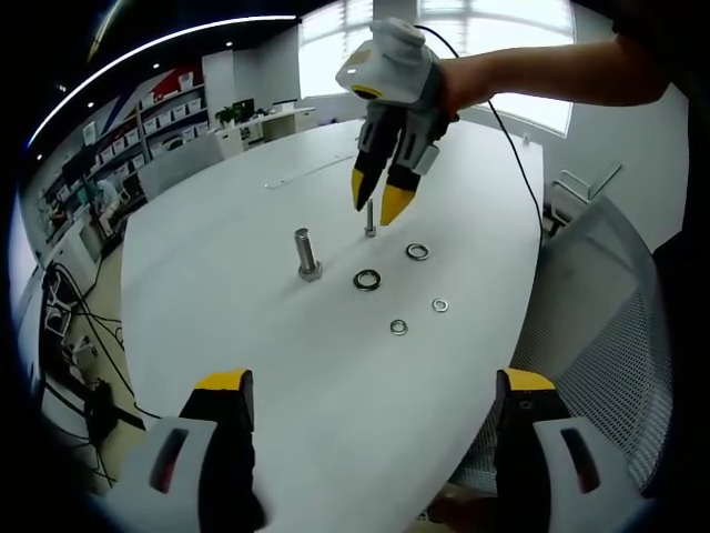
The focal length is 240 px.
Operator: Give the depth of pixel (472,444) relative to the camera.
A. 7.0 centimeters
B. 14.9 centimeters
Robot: B
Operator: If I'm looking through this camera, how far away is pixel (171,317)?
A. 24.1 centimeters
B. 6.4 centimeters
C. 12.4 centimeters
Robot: A
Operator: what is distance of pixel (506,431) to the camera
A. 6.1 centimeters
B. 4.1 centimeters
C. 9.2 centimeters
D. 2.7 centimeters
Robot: A
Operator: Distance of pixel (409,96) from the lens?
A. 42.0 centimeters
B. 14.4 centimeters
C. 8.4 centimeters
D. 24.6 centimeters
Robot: B
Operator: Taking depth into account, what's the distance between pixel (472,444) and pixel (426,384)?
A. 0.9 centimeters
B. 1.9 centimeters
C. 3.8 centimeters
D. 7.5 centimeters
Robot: D
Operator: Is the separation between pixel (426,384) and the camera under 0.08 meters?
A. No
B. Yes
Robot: A
